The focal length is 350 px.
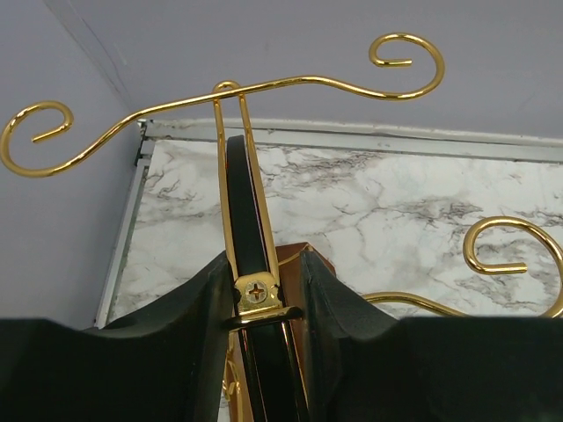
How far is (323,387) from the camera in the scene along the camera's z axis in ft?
0.28

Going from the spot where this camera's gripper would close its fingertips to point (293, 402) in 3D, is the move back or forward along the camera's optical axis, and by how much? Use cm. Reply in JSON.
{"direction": "back", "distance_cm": 3.6}

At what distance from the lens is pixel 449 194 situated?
0.44 meters

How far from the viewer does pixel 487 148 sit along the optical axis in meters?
0.46

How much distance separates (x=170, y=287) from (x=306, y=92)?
0.29 metres

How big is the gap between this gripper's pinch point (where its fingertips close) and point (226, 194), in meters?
0.03

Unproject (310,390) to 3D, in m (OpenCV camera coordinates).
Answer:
(0.009, 0.058, 0.114)

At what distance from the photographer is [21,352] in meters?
0.03

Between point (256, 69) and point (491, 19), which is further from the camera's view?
point (256, 69)

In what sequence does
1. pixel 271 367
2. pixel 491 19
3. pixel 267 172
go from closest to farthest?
pixel 271 367 → pixel 491 19 → pixel 267 172

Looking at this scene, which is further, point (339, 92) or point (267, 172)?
point (267, 172)

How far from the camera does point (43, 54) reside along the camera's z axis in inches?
13.29

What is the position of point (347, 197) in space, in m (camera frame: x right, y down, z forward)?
(0.079, -0.023, 0.441)

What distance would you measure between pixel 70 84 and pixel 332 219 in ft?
1.10

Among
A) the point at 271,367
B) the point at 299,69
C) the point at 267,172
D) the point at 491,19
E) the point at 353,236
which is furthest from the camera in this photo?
the point at 267,172

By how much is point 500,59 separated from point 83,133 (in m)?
0.47

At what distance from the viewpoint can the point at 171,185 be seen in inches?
18.09

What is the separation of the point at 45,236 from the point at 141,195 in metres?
0.13

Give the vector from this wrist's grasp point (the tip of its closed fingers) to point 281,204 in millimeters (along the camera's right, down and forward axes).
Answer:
(2, -33, 293)

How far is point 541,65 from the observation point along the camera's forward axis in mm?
356

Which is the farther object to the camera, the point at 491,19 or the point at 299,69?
the point at 299,69

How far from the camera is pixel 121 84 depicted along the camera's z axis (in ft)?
1.47

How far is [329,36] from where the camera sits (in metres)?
0.35

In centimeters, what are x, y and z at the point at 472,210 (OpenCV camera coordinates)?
(23.4, -0.6, 42.7)

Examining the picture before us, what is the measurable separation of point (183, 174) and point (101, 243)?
0.455 feet

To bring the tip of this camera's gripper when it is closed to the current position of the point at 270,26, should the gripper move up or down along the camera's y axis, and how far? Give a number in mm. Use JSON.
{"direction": "up", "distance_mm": 209}

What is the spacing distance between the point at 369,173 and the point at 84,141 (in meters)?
0.35
